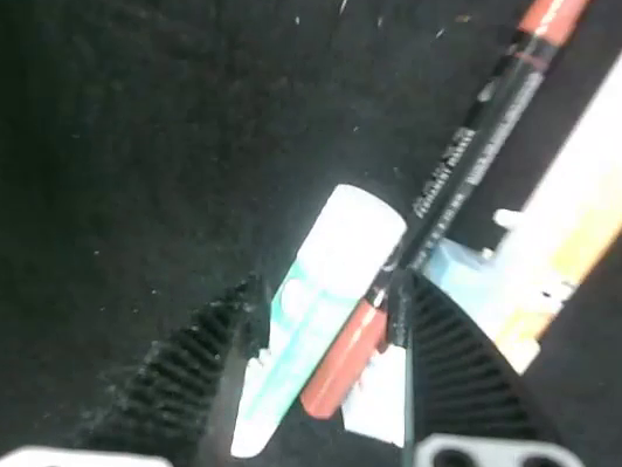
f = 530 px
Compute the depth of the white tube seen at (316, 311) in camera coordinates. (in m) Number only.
0.133
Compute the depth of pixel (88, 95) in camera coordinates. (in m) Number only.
0.130
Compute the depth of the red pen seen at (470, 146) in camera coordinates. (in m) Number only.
0.120
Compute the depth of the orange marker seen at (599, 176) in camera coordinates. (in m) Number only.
0.122
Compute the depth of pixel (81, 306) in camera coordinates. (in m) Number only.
0.153
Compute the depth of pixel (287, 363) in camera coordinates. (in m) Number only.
0.136
